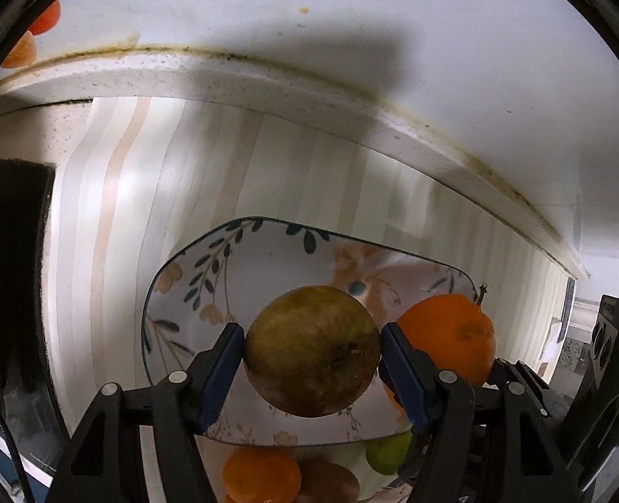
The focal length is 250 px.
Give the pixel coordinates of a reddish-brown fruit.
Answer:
(327, 489)

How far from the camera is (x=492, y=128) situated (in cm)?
11.6

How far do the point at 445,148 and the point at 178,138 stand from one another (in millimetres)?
187

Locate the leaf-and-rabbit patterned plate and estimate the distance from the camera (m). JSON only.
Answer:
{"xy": [176, 292], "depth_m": 0.131}

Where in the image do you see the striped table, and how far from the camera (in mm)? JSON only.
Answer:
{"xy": [114, 194], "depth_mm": 131}

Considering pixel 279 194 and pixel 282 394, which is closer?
pixel 282 394

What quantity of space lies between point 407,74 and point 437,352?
0.15 meters

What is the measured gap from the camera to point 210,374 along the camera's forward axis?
0.07 metres

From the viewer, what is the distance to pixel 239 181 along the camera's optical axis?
0.16 metres

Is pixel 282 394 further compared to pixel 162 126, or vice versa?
pixel 162 126

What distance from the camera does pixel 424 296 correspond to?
19.4 cm

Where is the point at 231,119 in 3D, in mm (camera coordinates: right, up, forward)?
(-53, 91, 150)

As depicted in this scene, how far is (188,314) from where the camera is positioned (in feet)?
0.46

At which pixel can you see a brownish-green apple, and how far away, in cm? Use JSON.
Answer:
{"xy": [311, 350], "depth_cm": 9.1}

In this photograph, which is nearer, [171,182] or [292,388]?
[292,388]

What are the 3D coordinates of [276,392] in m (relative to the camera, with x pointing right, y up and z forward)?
(-0.014, -0.058, 0.092)

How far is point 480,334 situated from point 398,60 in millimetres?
161

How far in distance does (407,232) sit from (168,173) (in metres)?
0.18

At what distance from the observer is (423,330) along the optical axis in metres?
0.13

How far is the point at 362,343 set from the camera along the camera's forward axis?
0.10 metres

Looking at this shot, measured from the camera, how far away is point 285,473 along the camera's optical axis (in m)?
0.13
